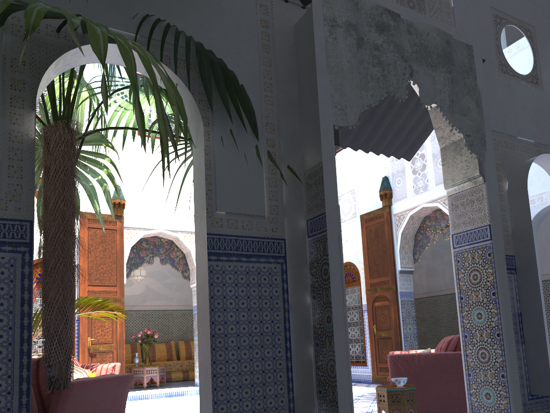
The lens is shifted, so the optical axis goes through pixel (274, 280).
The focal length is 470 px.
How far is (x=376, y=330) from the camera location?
6784 millimetres

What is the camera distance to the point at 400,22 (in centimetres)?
256

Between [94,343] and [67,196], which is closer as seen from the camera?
[67,196]

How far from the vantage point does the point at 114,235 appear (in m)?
6.42

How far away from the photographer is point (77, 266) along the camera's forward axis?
87.9 inches

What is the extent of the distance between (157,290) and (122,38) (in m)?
7.67

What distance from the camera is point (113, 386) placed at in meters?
2.65

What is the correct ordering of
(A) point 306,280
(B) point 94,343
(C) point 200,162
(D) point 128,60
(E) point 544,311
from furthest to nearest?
(B) point 94,343 > (E) point 544,311 > (A) point 306,280 > (C) point 200,162 > (D) point 128,60

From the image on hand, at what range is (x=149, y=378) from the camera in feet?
23.6

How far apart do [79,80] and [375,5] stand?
1.59 metres

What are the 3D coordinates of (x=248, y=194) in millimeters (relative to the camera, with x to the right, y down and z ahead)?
(-128, -417, 2270)

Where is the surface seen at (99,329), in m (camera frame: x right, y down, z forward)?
(-2.30, 0.63, 6.16)

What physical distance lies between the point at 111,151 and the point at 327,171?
209 inches

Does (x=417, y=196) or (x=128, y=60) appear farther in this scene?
(x=417, y=196)

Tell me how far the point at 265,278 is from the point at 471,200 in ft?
4.71

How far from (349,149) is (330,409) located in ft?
19.9

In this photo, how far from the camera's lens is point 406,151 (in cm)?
384

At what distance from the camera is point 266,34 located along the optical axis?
8.09 feet

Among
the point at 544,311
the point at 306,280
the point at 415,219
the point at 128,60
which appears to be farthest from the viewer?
the point at 415,219

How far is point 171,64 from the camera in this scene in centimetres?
218

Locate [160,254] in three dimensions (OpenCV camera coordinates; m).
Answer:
(-1.71, -0.40, 7.05)

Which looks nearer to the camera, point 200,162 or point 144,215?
point 200,162

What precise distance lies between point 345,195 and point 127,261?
3562 mm
